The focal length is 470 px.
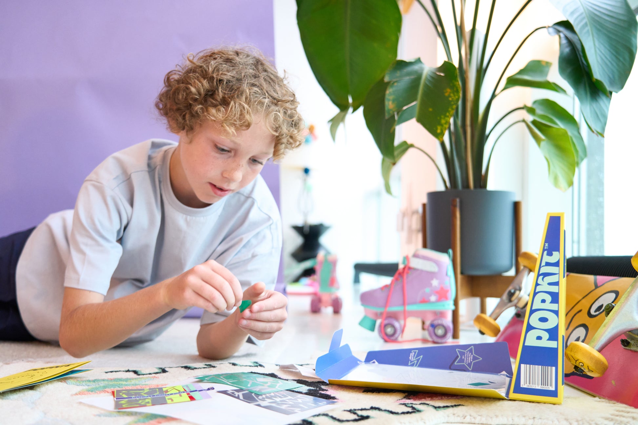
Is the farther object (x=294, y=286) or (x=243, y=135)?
(x=294, y=286)

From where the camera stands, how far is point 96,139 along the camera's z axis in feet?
5.82

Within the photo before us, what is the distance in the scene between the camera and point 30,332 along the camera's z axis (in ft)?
3.57

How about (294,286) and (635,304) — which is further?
(294,286)

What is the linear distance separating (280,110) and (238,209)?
0.89 feet

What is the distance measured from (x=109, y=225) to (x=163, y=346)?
36cm

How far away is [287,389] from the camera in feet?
1.95

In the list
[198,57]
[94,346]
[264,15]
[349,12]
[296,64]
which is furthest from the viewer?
[296,64]

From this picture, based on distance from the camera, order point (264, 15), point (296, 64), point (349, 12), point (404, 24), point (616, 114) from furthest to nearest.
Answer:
1. point (296, 64)
2. point (404, 24)
3. point (264, 15)
4. point (616, 114)
5. point (349, 12)

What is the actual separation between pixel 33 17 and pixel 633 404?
2085 millimetres

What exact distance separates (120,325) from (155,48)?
1415mm

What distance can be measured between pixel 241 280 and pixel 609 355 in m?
0.64

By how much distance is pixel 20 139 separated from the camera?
5.62 ft

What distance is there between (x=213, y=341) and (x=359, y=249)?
3415mm

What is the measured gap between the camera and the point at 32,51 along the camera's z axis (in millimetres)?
1737

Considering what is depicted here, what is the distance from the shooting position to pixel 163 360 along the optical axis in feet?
2.94

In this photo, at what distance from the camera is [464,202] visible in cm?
117

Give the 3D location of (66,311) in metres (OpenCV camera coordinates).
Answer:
(-0.42, 0.17, 0.79)

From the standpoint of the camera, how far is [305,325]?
1477mm

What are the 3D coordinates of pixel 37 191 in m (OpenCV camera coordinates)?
(-1.02, -0.07, 1.72)

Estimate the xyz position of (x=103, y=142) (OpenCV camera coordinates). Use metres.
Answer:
(-0.81, -0.26, 1.78)

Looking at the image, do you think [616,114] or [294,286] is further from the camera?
[294,286]

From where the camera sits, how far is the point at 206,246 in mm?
1022
